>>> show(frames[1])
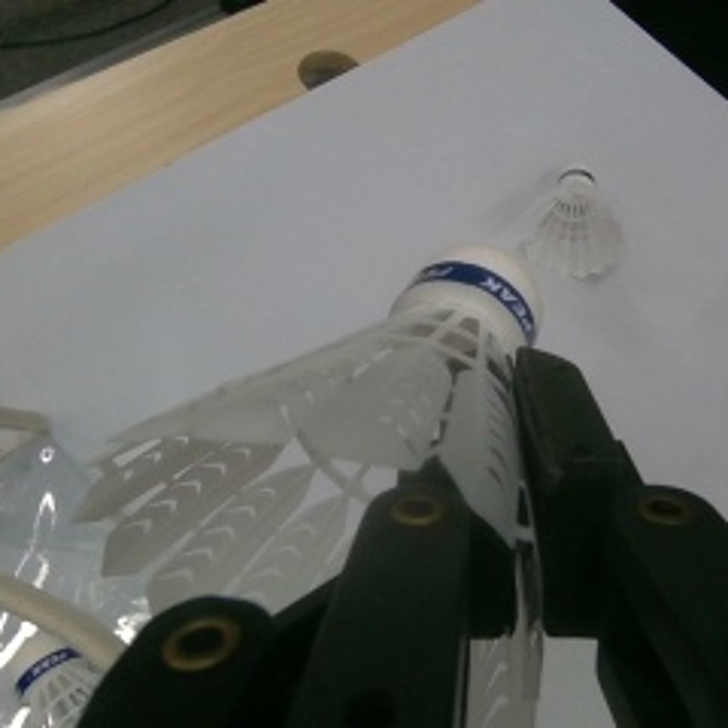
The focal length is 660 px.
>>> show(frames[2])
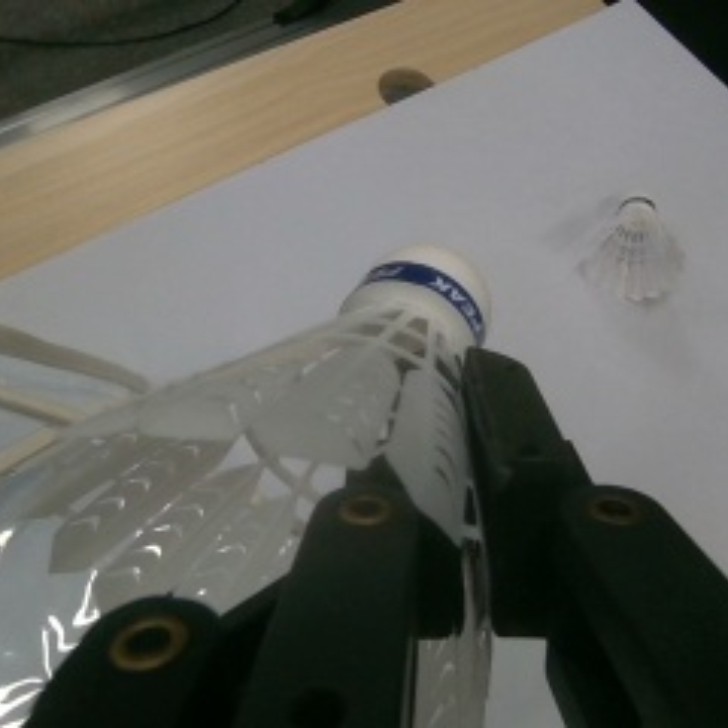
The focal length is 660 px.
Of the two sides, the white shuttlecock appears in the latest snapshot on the right.
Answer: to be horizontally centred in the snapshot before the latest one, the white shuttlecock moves left.
